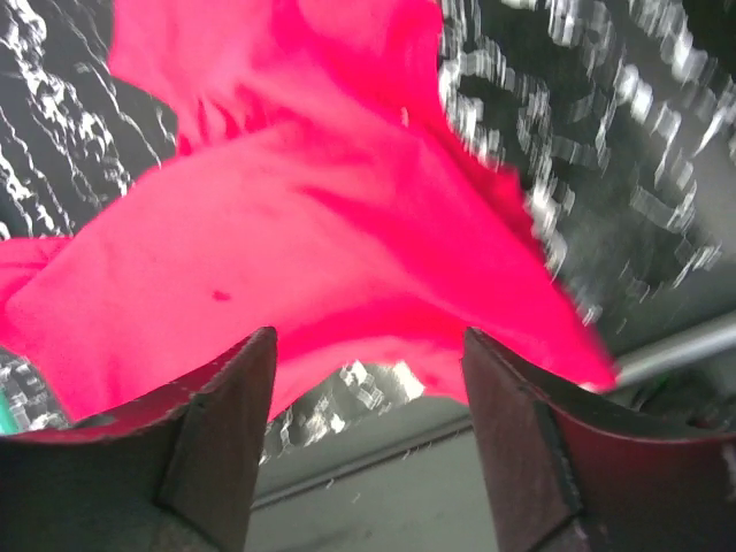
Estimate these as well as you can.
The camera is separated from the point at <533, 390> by 4 inches.
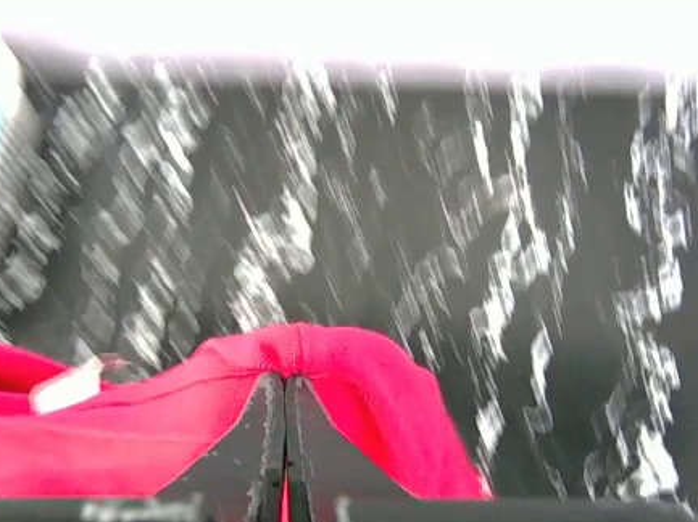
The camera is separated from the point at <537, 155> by 25 inches.
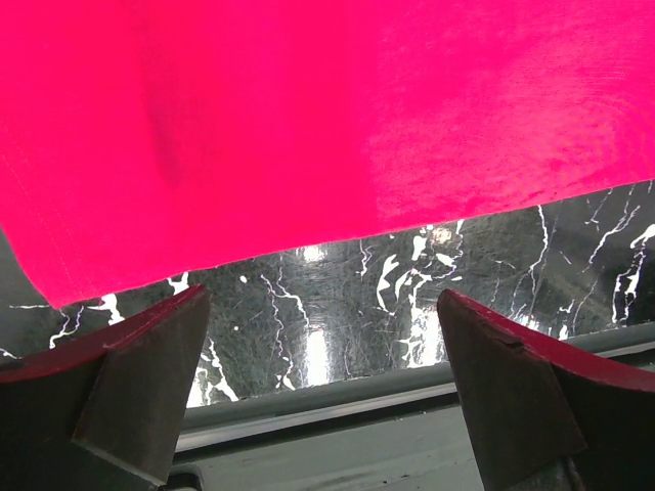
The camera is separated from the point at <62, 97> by 6 inches.
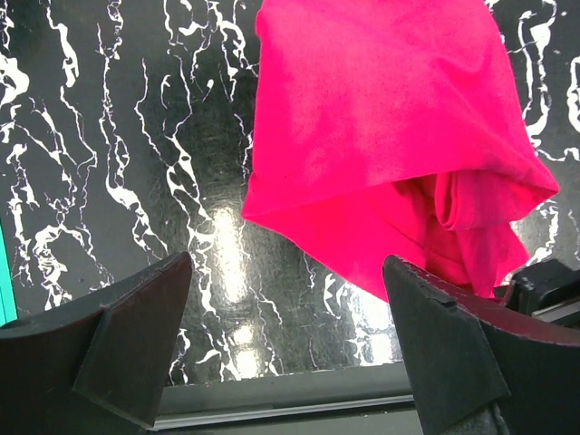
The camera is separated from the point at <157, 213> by 12 inches.
